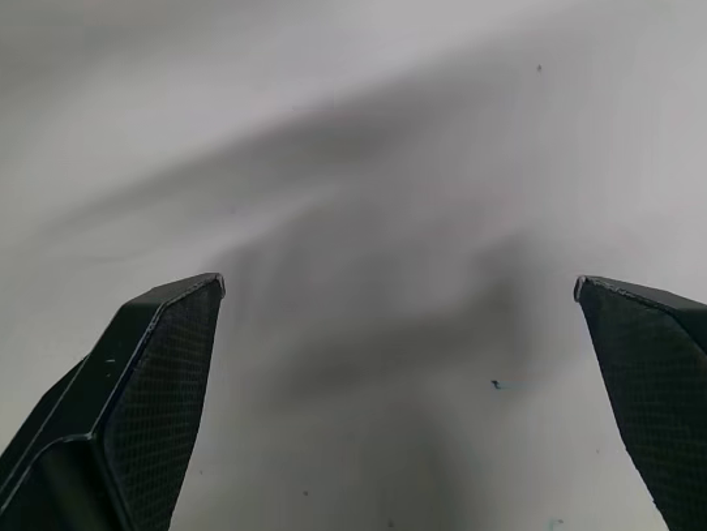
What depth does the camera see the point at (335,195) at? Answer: Around 16.7 cm.
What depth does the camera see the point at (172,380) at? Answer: Around 7.5 cm.
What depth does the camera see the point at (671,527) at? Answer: Around 7.6 cm.
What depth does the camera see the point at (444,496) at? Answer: Around 13.3 cm.
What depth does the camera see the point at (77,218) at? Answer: Around 15.3 cm.
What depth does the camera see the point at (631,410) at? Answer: Around 8.6 cm.
